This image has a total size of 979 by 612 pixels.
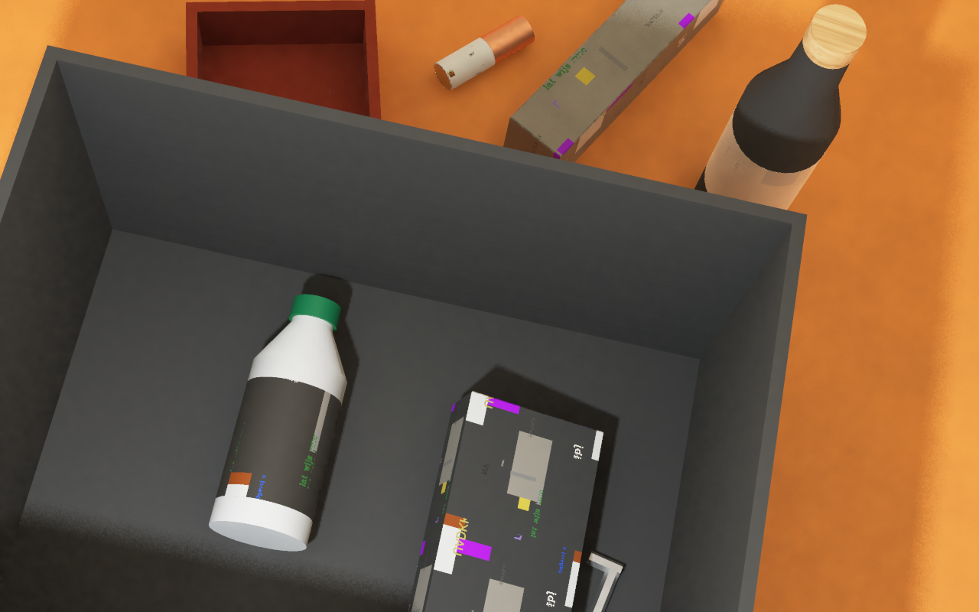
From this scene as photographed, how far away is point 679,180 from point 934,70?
8.23 inches

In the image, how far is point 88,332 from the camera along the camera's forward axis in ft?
3.194

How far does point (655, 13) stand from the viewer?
1.046 m

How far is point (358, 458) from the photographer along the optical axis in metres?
0.961

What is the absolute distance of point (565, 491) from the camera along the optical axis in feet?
3.042

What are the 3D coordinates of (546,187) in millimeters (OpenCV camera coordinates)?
(30, -62, 821)

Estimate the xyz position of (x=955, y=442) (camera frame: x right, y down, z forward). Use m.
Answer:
(0.300, 0.088, 1.005)

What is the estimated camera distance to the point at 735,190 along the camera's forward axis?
3.187ft

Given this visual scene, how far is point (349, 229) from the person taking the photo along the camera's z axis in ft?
3.030

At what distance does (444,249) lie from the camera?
923 mm

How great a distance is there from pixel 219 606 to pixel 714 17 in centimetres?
52.8

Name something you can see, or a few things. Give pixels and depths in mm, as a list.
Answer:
- bottle (284, 433): 903 mm

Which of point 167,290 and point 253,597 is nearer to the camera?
point 253,597

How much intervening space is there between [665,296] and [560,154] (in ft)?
0.441

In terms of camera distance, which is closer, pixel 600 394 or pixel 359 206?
pixel 359 206

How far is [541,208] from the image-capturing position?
846mm

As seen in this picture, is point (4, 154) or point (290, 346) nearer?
point (290, 346)

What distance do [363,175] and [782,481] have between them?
339 mm
